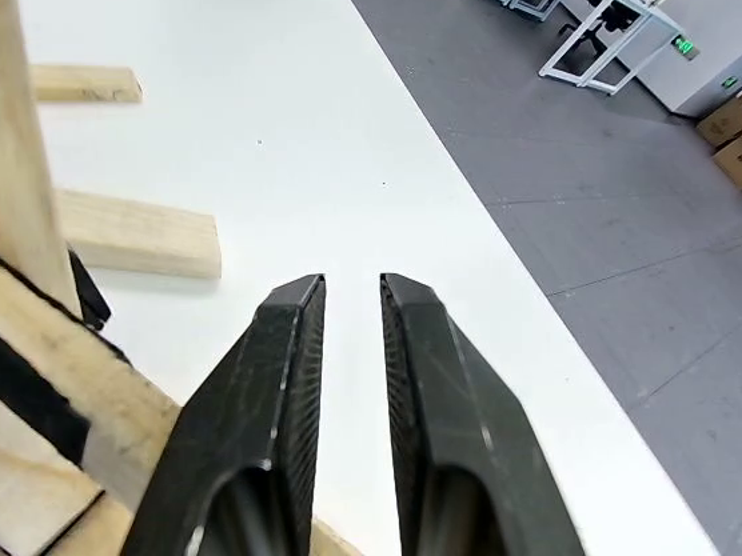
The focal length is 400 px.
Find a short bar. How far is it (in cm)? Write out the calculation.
Pixel: (83, 83)
Opposite edges: (87, 65), (87, 101)
Size in the image = 101 - 65 = 36 px
Actual size ≈ 2.6 cm
Distance from the camera = focal length * actual size / size in the image = 400 * 2.6 / 36 = 28.9 cm
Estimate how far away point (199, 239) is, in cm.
22.0
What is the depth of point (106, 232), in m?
0.20
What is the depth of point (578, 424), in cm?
28.8
